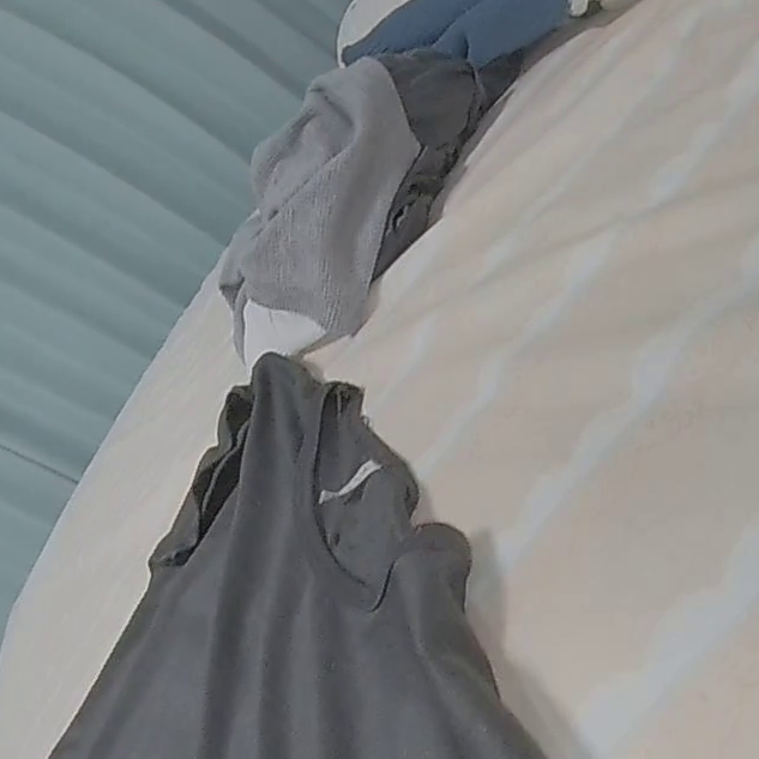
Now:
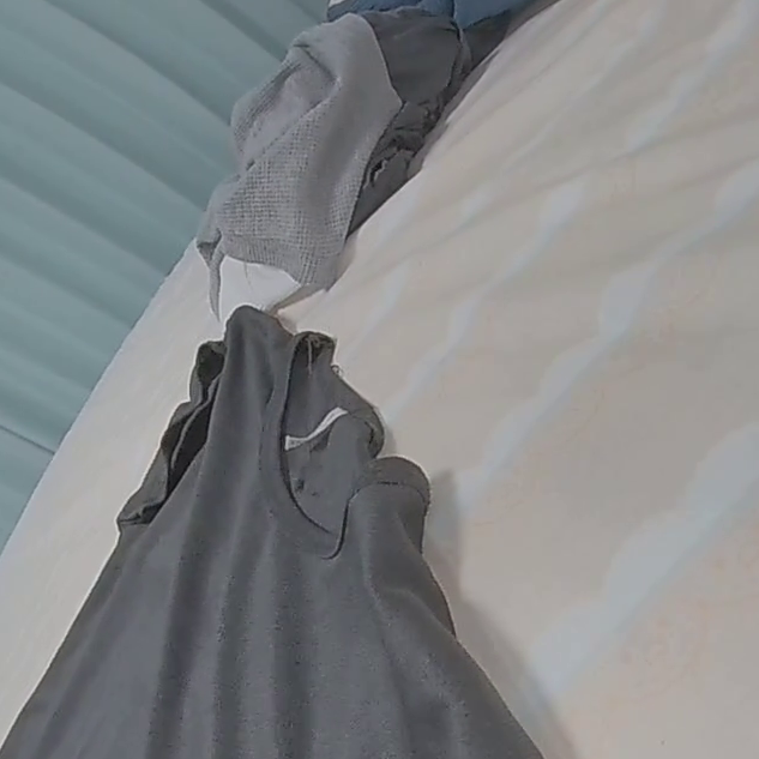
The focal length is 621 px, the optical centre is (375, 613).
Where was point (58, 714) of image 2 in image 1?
[95, 753]
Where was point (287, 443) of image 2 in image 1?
[321, 495]
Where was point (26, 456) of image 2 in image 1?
[50, 486]
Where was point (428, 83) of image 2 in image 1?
[446, 126]
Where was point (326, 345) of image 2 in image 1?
[355, 395]
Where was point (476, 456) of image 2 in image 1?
[513, 518]
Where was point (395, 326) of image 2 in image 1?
[424, 379]
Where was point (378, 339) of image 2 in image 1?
[407, 392]
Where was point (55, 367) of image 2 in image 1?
[76, 399]
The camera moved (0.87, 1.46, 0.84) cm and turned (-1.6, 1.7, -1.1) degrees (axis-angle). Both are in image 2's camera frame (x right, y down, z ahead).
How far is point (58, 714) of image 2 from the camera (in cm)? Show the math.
Match in image 1: (95, 753)
Lens distortion: too large to triangulate
Depth by eye: about 44.0 cm
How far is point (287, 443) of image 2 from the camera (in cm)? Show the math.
Match in image 1: (321, 495)
Lens distortion: small
Corrected for the turn = (321, 495) rotated by (1.6, -1.7, 1.1) degrees = (304, 475)
Shift in y = 475 - 443 = 32 px
Pixels from centre = 475 - 613 = -138 px
Depth = (focal length * move down - pixels from centre * move ahead) / shift = (621 * 1.46 - (-138) * 0.84) / 32 = (906.66 - (-115.92)) / 32 = 1022.58 / 32 = 32.0 cm
